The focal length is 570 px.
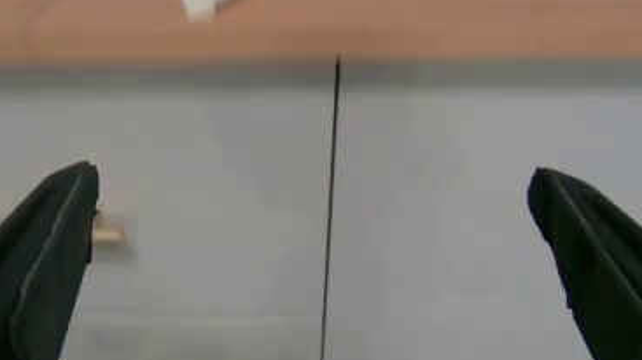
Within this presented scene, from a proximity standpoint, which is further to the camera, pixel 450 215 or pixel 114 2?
pixel 450 215

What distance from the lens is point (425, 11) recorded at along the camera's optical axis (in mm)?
306

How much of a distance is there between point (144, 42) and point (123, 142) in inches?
3.29

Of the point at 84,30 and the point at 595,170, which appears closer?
the point at 84,30

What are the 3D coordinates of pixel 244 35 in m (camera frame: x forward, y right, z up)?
(0.296, -0.041, 0.075)

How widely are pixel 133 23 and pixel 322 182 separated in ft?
0.537

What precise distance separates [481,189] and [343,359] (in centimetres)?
23.6

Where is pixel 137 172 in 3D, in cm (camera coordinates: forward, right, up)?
(37.2, -12.4, 0.5)

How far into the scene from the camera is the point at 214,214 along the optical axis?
1.335ft

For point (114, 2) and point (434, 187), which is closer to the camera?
point (114, 2)

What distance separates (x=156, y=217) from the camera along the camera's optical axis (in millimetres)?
404

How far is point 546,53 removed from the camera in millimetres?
311

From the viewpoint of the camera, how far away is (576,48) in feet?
1.023

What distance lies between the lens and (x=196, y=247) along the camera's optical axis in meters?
0.429

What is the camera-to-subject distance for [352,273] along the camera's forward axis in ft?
1.521

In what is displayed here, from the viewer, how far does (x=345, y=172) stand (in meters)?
0.387

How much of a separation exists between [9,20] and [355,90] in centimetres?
19.2

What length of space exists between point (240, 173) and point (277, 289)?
131 millimetres

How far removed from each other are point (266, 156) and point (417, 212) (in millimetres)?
121

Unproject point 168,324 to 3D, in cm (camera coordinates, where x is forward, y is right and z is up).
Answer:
(49.7, -13.8, -12.9)

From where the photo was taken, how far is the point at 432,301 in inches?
19.51
